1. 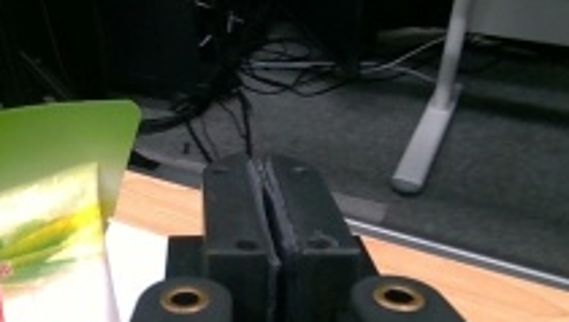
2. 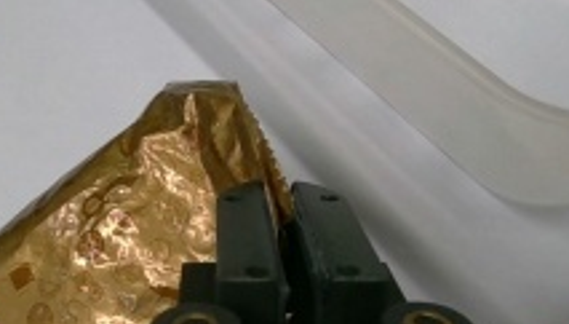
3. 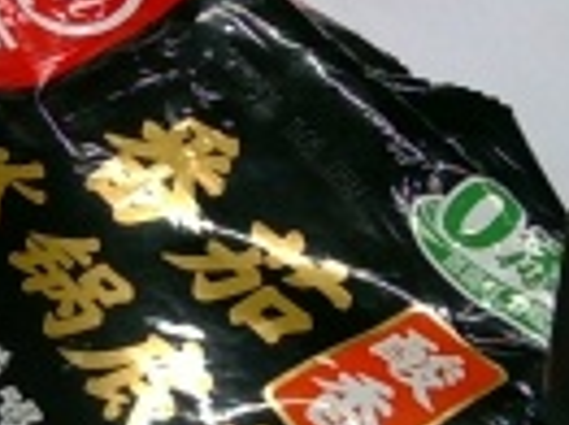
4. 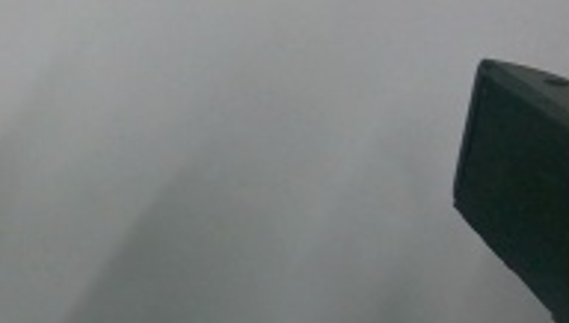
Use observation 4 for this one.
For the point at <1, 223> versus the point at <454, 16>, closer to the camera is the point at <1, 223>.
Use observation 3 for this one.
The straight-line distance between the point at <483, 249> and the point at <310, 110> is 4 cm.
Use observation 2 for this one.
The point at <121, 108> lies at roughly 19 cm from the camera.
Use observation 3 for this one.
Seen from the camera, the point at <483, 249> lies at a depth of 15 cm.
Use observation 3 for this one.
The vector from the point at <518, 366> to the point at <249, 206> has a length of 5 cm.
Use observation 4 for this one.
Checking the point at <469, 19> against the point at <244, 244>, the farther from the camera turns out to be the point at <469, 19>.
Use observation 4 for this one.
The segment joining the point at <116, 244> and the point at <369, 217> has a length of 5 cm.
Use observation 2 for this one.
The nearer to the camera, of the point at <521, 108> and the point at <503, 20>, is the point at <521, 108>.
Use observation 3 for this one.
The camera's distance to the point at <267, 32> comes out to 17 cm.
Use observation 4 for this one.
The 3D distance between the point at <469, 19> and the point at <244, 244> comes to 7 cm.
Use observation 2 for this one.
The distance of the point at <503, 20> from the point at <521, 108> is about 5 cm.
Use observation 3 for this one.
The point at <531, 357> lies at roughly 14 cm from the camera.
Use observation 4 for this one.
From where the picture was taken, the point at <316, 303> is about 12 cm away.
